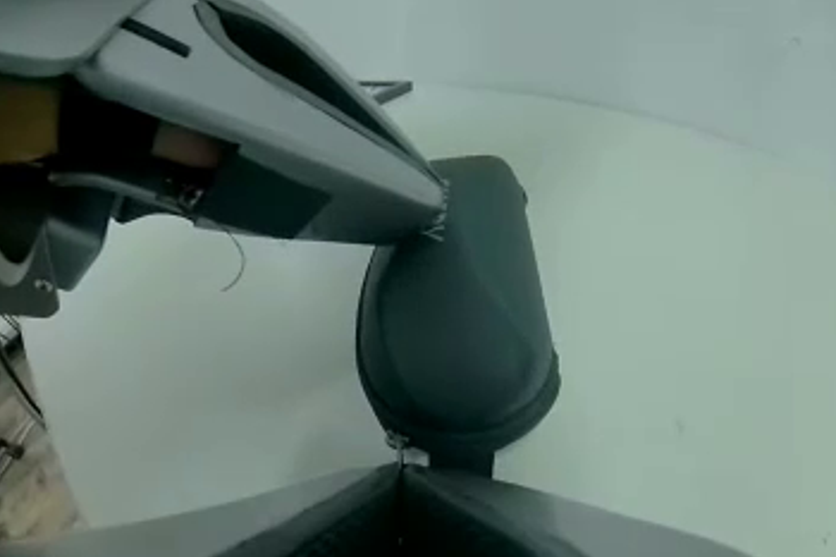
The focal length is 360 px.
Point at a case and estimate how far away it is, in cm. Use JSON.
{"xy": [457, 323], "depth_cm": 10.7}
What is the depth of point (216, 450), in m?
0.135
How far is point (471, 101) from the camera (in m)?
0.440
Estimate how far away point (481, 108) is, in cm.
41.3
